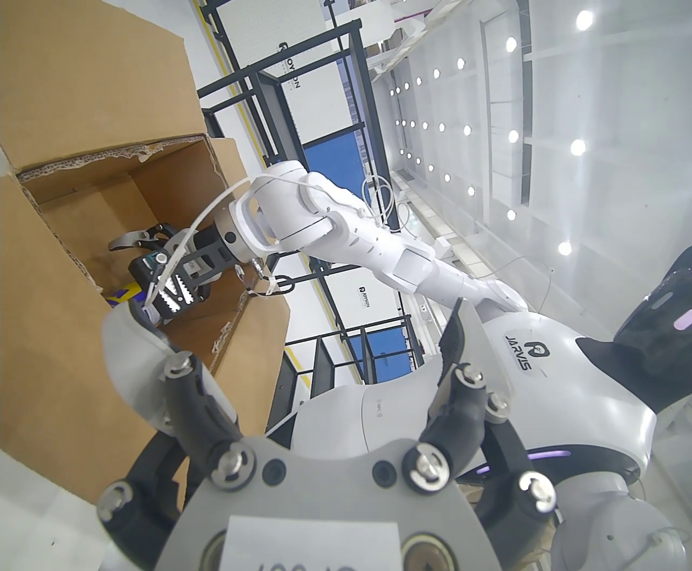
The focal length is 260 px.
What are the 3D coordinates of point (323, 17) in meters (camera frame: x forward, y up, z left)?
(2.162, 2.444, 0.067)

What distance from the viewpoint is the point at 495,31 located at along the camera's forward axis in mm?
3757

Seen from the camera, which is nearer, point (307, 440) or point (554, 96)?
point (307, 440)

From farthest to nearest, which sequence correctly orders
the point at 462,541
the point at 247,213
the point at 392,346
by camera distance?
1. the point at 392,346
2. the point at 247,213
3. the point at 462,541

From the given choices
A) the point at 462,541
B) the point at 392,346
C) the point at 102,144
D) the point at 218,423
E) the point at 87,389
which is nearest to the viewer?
the point at 462,541

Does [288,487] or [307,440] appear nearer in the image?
[288,487]

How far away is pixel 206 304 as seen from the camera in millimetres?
422

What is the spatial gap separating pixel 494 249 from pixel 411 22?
4.397 metres

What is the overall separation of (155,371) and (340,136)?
10.223 feet

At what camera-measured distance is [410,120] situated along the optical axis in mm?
6036

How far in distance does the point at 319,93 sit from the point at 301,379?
107.80 inches

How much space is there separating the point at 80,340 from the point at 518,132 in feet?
19.252

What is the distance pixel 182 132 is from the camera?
32.3 centimetres

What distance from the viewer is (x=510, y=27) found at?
139.47 inches

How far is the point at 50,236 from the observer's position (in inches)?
6.25

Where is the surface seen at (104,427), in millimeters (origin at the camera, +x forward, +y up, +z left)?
(144, -82, 134)

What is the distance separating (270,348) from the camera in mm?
424

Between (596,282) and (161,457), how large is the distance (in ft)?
18.690

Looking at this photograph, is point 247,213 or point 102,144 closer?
point 102,144

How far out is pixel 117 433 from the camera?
15.1 centimetres

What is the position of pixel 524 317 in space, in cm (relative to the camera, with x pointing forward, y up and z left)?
(48.1, -5.1, -36.9)

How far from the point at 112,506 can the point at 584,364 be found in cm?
54.3

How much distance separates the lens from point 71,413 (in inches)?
5.04
